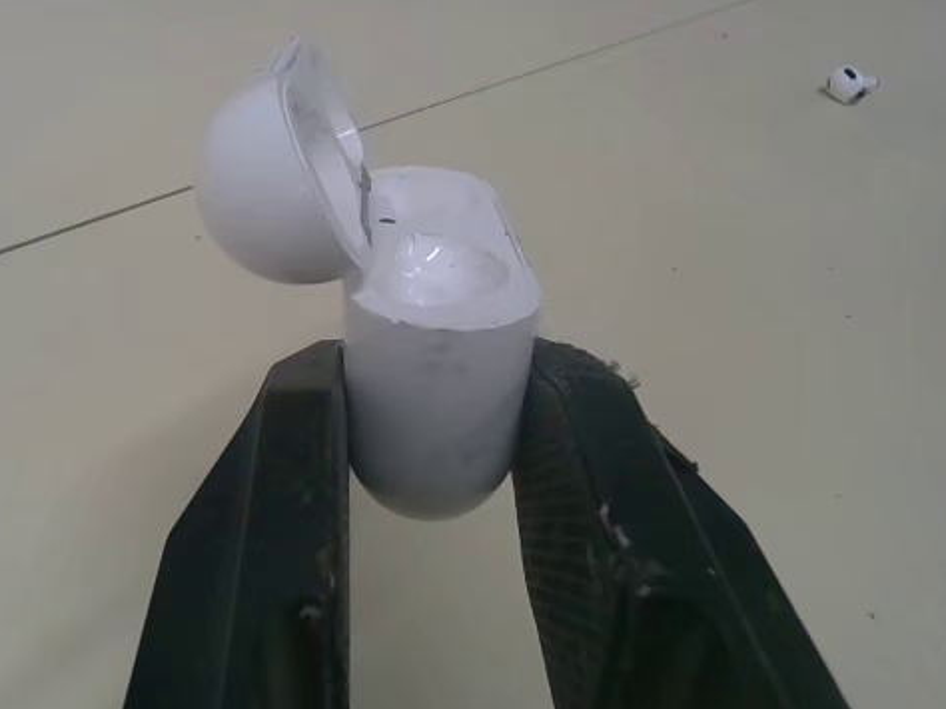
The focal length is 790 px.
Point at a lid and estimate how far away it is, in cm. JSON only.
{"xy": [280, 184], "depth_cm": 7.4}
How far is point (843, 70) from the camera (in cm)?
36.6
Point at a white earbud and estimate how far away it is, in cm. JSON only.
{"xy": [849, 84], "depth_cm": 35.9}
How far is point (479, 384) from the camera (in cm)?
7.8
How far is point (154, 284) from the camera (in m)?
0.20
